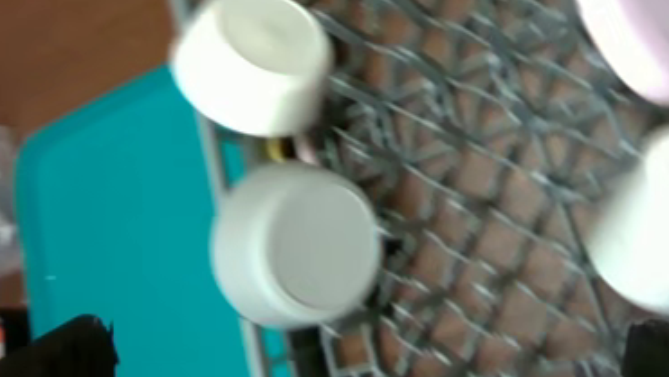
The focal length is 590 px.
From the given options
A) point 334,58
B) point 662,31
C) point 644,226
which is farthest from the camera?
point 334,58

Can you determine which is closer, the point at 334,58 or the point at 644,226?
the point at 644,226

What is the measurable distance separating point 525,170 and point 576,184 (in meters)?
0.035

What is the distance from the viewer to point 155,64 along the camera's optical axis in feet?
1.938

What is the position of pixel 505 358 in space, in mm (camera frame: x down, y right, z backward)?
(116, 119, -409)

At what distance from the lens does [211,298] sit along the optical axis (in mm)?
533

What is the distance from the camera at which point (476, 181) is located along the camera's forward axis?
42.9 centimetres

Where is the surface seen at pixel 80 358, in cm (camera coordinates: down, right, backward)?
(2.4, -3.7, -9.0)

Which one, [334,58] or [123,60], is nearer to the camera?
[334,58]

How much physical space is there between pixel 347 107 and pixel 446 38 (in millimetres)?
96

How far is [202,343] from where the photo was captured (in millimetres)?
532

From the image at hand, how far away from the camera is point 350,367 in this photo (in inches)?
17.86

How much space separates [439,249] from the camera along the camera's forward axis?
0.437 meters

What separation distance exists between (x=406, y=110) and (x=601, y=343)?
0.212m

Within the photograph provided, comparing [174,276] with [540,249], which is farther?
[174,276]

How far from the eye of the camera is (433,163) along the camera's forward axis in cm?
44.4

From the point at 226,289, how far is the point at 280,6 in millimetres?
208

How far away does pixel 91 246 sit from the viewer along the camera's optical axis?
610 mm

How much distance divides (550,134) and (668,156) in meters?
0.124

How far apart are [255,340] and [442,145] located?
7.55 inches

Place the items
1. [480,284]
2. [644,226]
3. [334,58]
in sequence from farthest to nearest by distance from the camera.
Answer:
[334,58] > [480,284] > [644,226]

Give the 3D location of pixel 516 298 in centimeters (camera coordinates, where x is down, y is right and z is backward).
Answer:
(7.6, 12.8, -41.1)

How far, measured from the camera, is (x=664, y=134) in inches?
11.42
